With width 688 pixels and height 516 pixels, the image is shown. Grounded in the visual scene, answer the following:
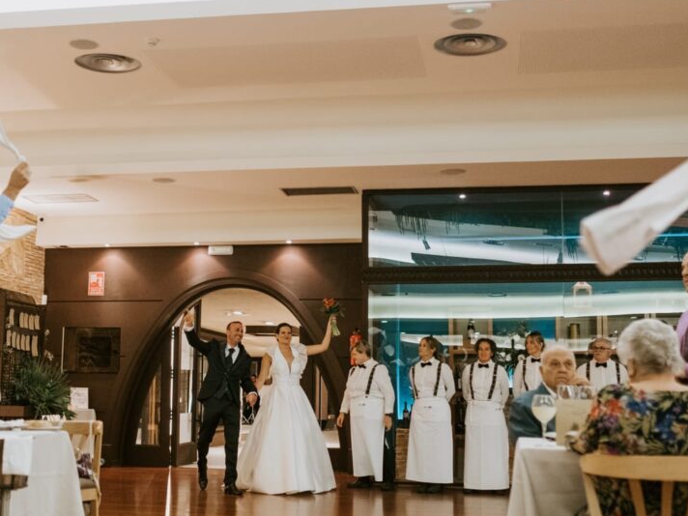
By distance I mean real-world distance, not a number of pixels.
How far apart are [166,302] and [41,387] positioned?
5.27 meters

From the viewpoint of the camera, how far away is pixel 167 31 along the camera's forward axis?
6907mm

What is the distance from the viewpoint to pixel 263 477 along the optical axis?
29.7 ft

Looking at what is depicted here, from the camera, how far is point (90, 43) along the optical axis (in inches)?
279

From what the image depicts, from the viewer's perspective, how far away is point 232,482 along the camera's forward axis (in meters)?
8.84

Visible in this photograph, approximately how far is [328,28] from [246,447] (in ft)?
14.7

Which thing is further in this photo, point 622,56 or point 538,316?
point 538,316

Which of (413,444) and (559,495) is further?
(413,444)

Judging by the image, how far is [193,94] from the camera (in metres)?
8.64

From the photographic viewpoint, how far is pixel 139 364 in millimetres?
12248

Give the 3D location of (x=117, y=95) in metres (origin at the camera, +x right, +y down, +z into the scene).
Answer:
(-2.07, -1.49, 8.47)

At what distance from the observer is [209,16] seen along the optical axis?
6.66m

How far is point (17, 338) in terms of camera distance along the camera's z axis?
11362 millimetres

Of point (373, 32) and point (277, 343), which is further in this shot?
point (277, 343)

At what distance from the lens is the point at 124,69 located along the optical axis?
25.5ft

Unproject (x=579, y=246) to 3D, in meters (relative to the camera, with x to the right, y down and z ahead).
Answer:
(2.48, -0.12, 10.02)

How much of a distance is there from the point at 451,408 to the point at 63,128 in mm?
5038

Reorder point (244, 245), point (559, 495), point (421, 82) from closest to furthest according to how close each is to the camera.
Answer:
point (559, 495), point (421, 82), point (244, 245)

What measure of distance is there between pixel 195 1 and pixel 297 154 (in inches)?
102

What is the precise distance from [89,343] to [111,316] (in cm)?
47

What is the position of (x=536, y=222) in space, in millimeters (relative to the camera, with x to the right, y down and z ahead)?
(2043, -373, 10076)

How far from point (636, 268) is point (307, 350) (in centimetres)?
355

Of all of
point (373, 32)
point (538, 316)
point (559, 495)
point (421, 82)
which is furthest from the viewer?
point (538, 316)
